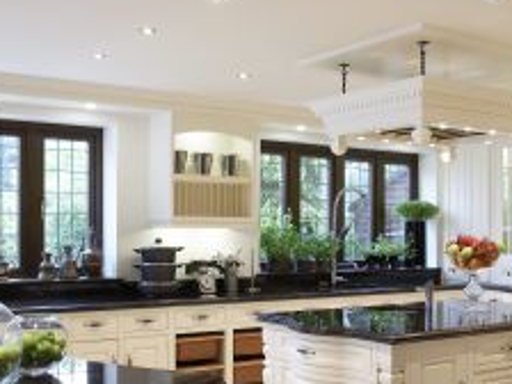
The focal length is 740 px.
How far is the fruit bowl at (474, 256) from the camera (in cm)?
483.2
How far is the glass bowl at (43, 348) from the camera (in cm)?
224.2
